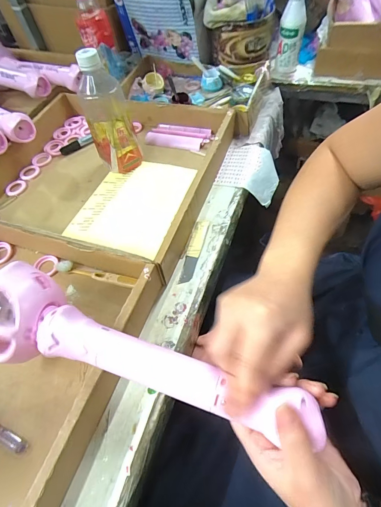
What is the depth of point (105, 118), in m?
0.458
